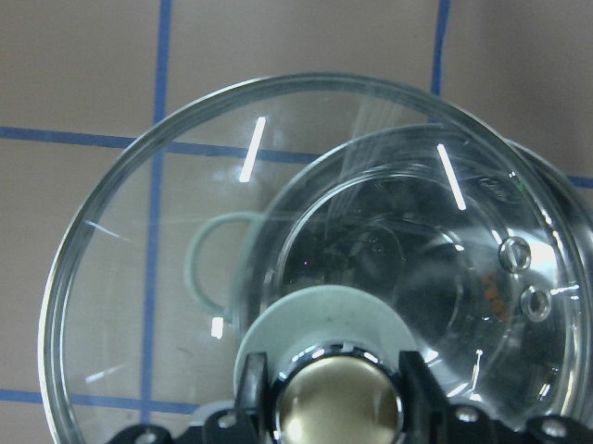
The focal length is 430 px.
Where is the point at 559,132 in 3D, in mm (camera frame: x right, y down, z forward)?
(235, -81, 389)

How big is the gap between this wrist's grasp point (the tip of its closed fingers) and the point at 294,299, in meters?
0.033

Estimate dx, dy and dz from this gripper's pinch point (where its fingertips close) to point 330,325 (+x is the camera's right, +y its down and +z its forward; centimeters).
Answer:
(0.0, -1.8, 0.6)

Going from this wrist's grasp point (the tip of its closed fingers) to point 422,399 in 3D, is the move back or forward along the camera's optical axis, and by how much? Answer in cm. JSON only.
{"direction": "back", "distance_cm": 3.5}

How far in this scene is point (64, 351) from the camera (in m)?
0.193

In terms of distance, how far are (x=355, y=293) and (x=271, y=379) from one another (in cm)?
4.8

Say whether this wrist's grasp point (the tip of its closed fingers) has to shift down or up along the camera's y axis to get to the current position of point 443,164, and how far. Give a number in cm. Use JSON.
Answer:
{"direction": "up", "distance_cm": 8.8}

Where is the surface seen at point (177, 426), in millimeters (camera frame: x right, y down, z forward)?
(-111, 186, 386)

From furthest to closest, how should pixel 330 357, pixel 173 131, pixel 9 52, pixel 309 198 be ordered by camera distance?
1. pixel 9 52
2. pixel 309 198
3. pixel 173 131
4. pixel 330 357

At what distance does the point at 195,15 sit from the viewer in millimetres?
377

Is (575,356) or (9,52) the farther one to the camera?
(9,52)

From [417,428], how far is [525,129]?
33.9cm

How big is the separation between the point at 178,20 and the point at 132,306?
0.844 feet

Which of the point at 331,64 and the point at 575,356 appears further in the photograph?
the point at 331,64

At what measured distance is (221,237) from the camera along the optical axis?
39.4cm

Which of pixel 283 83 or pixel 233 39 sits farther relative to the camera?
pixel 233 39

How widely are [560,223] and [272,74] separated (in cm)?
26.4

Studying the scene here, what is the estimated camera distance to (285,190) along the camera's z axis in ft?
0.741

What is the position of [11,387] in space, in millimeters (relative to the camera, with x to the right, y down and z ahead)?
(-265, 152, 390)

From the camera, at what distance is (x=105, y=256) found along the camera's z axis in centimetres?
36.5

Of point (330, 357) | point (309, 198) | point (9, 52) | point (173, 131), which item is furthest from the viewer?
point (9, 52)

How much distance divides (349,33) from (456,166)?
0.216 m

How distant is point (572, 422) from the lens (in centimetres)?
10.3

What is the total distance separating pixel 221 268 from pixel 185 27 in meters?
0.218

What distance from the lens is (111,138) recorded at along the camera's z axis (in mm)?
381

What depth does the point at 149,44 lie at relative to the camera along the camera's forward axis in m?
0.378

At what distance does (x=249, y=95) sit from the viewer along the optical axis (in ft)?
0.662
